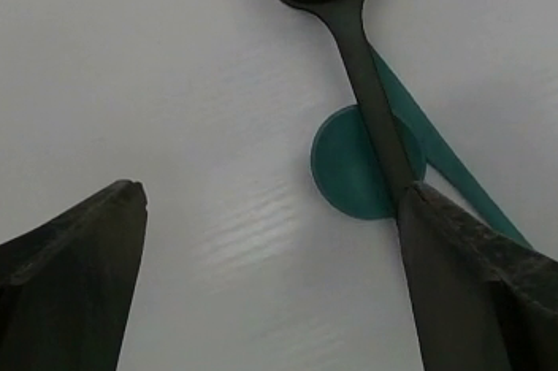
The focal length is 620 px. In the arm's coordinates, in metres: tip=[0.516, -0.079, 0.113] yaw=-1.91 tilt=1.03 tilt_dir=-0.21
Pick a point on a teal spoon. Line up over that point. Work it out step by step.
Teal spoon: at (344, 167)
Spot straight below the gripper: (327, 191)
Error right in the picture ≈ 0.006 m
Error up in the picture ≈ 0.009 m
Picture right, in the arm's axes = (cos(yaw), sin(yaw)) = (cos(-1.91), sin(-1.91)) = (-0.333, -0.943)
Picture up, in the arm's axes = (-sin(yaw), cos(yaw)) = (0.943, -0.333)
Move = error right × picture right + error up × picture up = 0.006 × (-0.333, -0.943) + 0.009 × (0.943, -0.333) = (0.006, -0.009) m
New position = tip + move = (0.516, -0.079) + (0.006, -0.009) = (0.522, -0.088) m
Distance to move = √(0.006² + (-0.009)²) = 0.011 m
Lined up before moving (within 0.02 m)? 0.011 < 0.02, so yes
